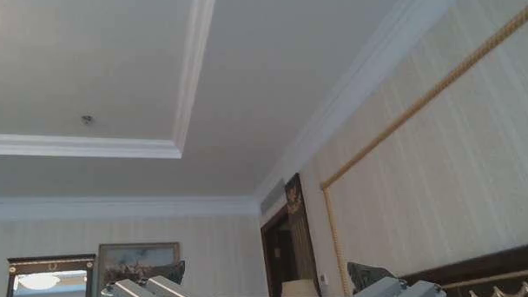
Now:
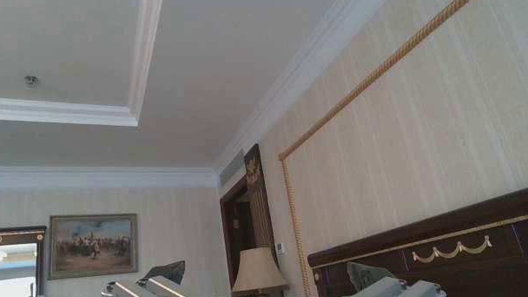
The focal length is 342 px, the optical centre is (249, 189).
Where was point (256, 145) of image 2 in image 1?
[297, 174]
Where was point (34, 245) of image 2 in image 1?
[84, 272]
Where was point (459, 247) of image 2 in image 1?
[526, 289]
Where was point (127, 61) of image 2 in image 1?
[172, 98]
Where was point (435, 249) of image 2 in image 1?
[496, 289]
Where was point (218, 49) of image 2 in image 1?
[258, 84]
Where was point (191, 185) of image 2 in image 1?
[232, 213]
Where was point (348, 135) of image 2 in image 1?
[393, 164]
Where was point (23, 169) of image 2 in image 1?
[76, 200]
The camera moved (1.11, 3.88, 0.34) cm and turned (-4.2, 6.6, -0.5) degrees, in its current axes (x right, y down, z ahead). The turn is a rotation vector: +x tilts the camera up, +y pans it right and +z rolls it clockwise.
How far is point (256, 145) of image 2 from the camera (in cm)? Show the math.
Match in image 1: (297, 174)
Lens distortion: small
Corrected for the turn = (297, 174) rotated by (4.2, -6.6, 0.5) degrees = (258, 149)
Shift in y = 149 − 145 = 4 px, too small to triangulate
Depth by eye ≈ 305.7 cm
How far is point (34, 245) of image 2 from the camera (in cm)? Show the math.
Match in image 1: (84, 272)
Lens distortion: small
Corrected for the turn = (84, 272) rotated by (4.2, -6.6, 0.5) degrees = (35, 249)
Shift in y = 249 − 245 = 4 px, too small to triangulate
Depth by eye ≈ 314.6 cm
